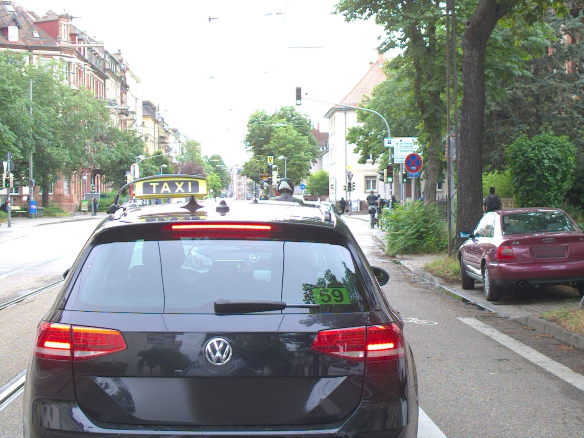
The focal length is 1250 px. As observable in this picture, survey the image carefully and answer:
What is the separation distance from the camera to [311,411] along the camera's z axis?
5.00 meters

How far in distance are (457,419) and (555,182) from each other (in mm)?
28587

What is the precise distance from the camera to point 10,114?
75.8 m

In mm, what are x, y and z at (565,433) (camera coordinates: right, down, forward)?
(1866, 1452, 8583)

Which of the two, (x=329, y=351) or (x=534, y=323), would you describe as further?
(x=534, y=323)

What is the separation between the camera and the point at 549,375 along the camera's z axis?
11.4m

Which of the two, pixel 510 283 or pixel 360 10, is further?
pixel 360 10

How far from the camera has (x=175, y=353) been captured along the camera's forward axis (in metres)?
4.98

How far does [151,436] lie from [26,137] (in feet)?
243

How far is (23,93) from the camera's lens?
78.4m

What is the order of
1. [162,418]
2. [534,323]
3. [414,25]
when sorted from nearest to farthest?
[162,418], [534,323], [414,25]

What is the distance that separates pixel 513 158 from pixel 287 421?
38.2 meters

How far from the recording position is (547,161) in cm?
3643

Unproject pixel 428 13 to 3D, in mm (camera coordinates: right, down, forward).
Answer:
(3546, -5298, 32529)

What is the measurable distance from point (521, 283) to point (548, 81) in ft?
74.4

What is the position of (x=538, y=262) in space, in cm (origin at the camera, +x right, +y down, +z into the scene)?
(367, 65, 1870)

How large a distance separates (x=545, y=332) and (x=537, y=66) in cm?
2638

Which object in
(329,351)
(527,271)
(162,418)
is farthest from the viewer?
(527,271)

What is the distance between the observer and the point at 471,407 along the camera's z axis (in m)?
9.43

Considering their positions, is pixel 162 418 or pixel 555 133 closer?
pixel 162 418

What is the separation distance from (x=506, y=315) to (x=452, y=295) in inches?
133

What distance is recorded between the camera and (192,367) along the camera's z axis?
4963 mm

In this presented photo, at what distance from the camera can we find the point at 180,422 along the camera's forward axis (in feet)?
16.2
